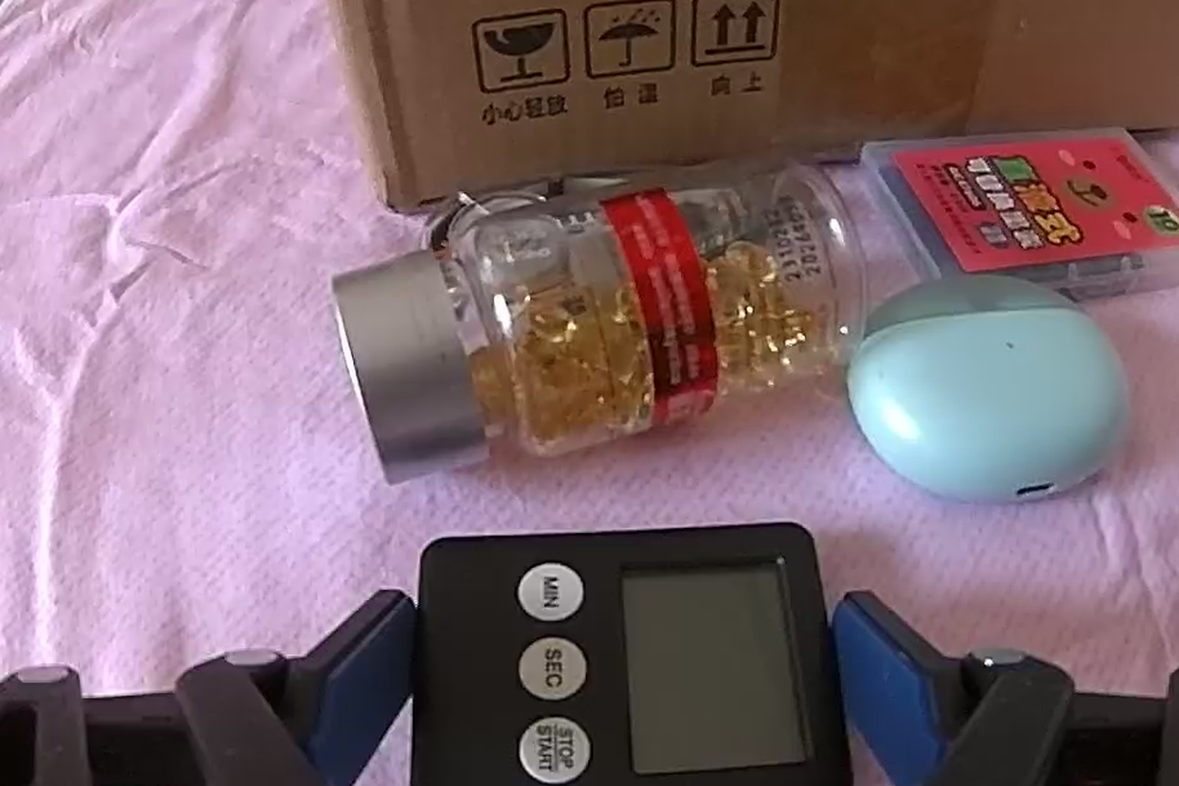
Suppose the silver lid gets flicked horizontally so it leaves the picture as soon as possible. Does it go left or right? left
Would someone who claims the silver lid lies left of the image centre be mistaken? no
